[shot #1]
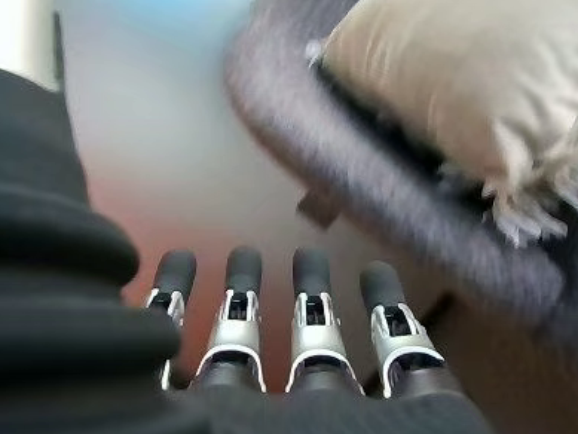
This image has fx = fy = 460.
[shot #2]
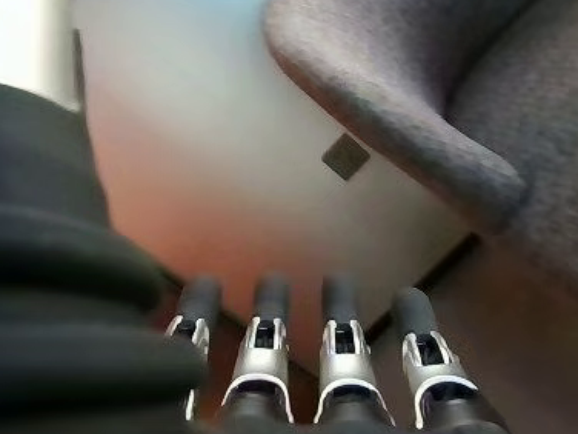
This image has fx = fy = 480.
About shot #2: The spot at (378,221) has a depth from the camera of 1136 mm.
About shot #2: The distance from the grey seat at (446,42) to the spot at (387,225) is 439 mm.
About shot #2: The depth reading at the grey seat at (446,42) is 871 mm.
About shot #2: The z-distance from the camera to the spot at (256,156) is 1050 mm.
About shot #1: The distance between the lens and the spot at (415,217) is 480 mm.
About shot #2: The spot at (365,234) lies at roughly 1144 mm from the camera.
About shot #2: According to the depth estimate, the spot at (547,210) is 526 mm from the camera.
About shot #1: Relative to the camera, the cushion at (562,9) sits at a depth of 430 mm.
